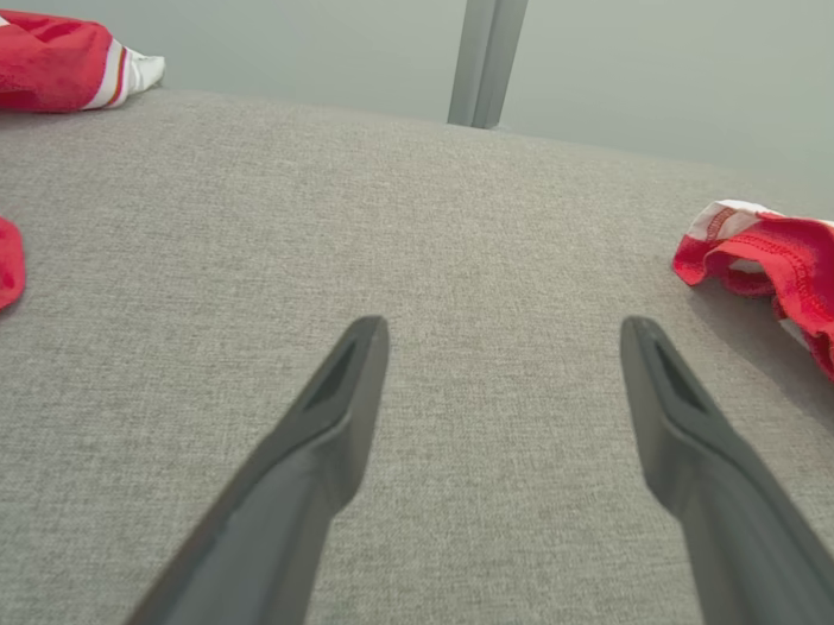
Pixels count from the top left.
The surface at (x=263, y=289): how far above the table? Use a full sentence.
Relative to the table, the height of the surface at (x=263, y=289) is 0.0 centimetres.
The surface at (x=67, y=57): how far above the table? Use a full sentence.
Measured up from the table, the surface at (x=67, y=57) is at 1.6 centimetres.
